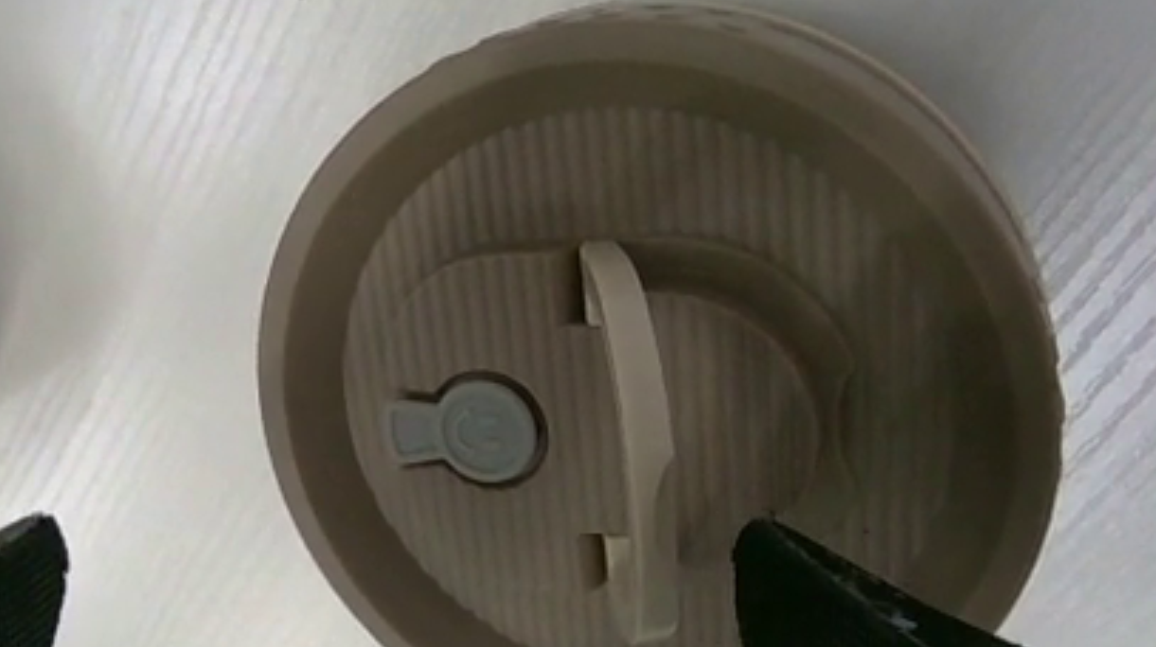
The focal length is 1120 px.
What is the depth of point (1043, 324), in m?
0.137
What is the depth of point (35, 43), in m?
0.251
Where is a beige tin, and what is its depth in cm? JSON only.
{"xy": [663, 375], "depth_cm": 14.3}
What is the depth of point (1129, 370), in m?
0.188
